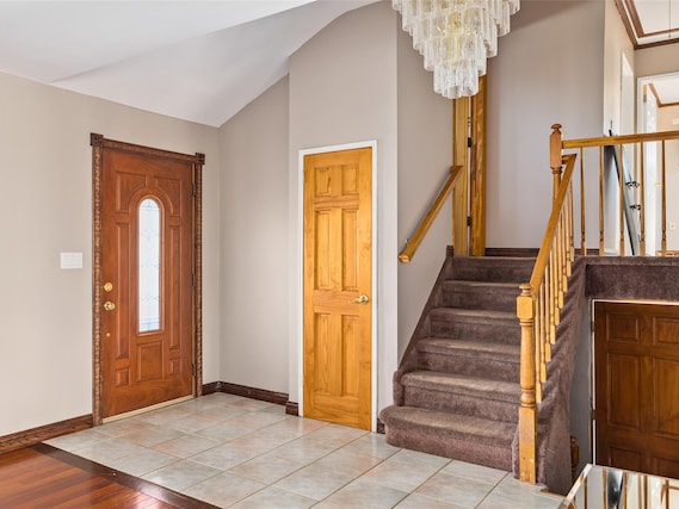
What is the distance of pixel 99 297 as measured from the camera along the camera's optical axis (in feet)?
14.5

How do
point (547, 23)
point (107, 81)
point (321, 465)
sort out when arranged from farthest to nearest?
point (547, 23), point (107, 81), point (321, 465)

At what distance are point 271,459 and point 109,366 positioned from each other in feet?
5.64

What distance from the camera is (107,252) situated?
4501 mm

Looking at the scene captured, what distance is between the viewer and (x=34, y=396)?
4023 millimetres

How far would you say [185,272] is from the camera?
5215mm

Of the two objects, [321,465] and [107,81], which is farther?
[107,81]

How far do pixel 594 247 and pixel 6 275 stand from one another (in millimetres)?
4732

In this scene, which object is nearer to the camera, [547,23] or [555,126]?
[555,126]

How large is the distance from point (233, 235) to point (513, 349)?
285cm

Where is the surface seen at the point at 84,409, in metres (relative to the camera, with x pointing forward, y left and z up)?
(4.35, 2.02, -1.22)

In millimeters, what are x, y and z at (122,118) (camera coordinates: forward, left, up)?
(4631, 1821, 1141)

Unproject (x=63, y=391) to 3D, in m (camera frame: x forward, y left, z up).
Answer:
(4.21, 2.10, -1.05)

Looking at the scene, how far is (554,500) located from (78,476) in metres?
2.83

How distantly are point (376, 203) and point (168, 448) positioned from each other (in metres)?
2.35

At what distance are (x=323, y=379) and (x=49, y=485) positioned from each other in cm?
208

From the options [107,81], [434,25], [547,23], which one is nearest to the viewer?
[434,25]

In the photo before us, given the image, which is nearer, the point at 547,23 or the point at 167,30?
the point at 167,30

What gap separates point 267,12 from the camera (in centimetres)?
310

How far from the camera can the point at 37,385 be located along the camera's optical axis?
4043 mm

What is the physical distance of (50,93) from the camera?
4145 mm

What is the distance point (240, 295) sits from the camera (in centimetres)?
542

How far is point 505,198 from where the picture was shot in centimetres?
537
